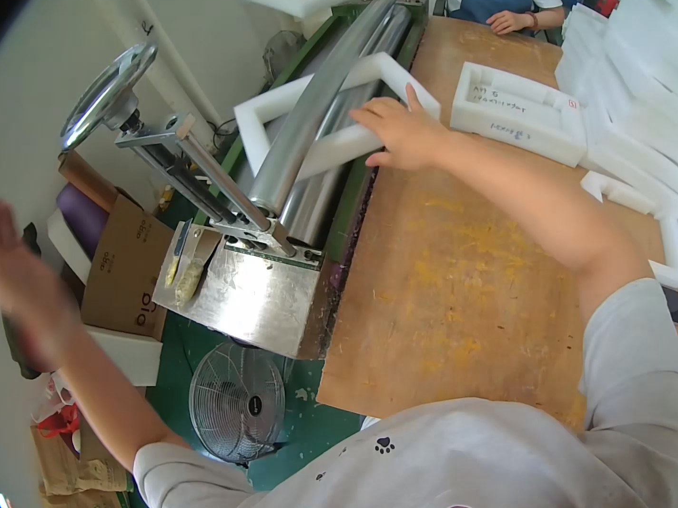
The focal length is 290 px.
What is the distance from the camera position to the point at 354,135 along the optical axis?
1.383ft

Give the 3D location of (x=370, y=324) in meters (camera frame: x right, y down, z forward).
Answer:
(0.049, 0.110, 0.450)

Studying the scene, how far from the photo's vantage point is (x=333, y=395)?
1.378 feet

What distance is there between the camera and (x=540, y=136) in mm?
455

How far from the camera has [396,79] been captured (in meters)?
0.456

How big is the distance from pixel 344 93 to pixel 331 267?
0.341 metres

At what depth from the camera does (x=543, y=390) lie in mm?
349

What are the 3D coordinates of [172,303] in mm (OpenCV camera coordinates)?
(-278, 75, 423)

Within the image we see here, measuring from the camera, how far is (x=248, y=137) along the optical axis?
0.429 meters

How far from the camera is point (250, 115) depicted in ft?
1.468

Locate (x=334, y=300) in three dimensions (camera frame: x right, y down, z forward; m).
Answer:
(-0.009, 0.076, 0.478)

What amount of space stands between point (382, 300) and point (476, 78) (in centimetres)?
56.9

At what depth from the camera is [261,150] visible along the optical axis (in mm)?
420

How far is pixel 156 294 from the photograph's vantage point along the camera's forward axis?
0.435 m
